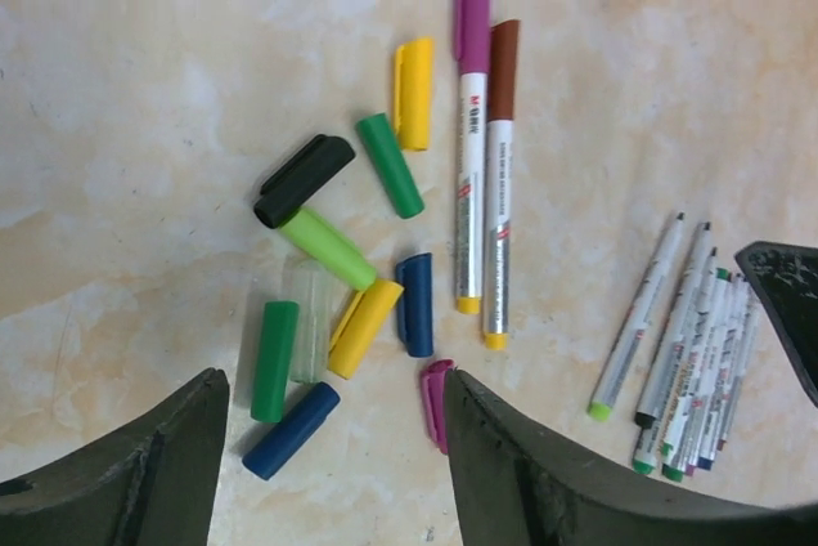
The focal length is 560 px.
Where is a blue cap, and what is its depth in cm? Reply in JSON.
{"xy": [269, 456], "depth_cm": 19.5}
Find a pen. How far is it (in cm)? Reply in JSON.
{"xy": [466, 31], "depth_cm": 22.5}
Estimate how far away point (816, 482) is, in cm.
49.1
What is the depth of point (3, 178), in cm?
15.4
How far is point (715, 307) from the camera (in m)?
0.350
